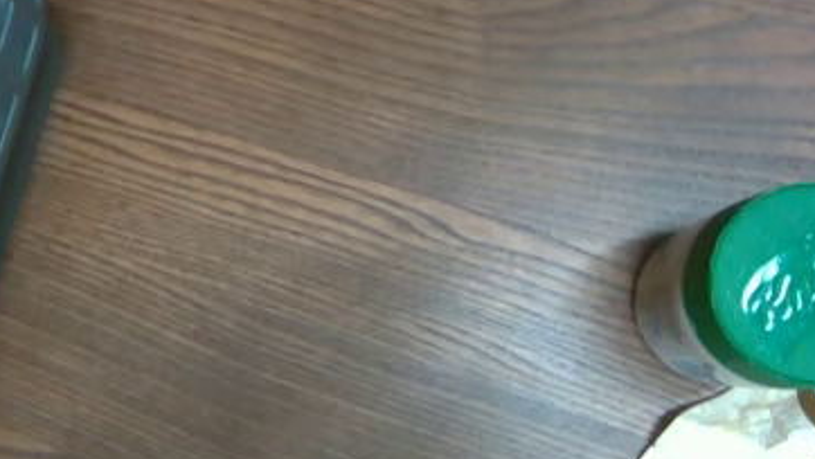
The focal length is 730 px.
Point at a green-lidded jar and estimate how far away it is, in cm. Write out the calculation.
Pixel: (780, 300)
Edge pixels: (782, 187), (782, 385)
Size in pixels = 385 - 187 = 198 px
Physical size: about 6.2 cm
Distance from the camera = focal length * physical size / size in pixels = 730 * 6.2 / 198 = 22.9 cm
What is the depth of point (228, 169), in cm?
34.0
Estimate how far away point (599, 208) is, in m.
0.319
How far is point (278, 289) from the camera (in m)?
0.331
